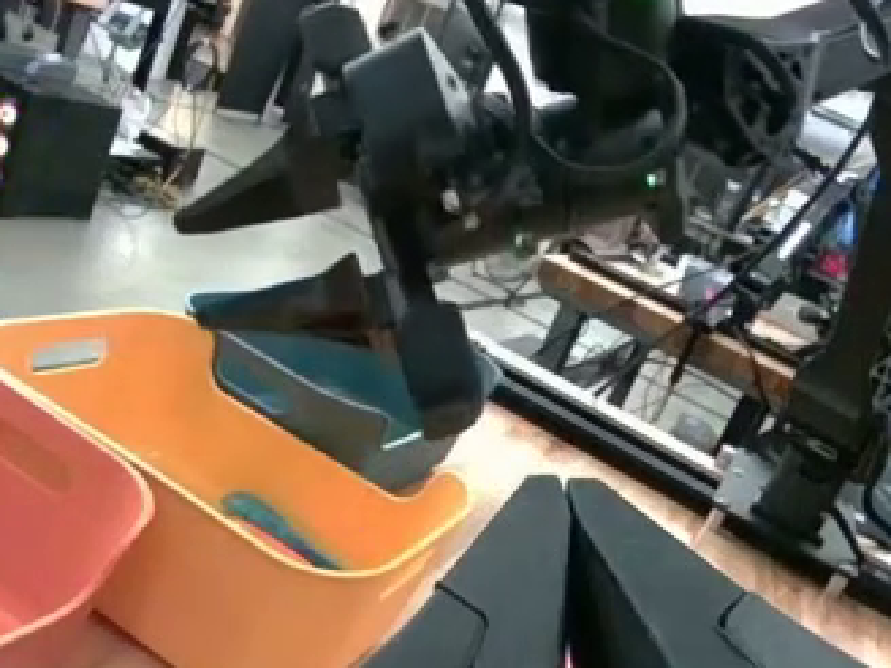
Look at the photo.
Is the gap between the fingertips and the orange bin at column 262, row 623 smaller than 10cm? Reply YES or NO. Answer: NO
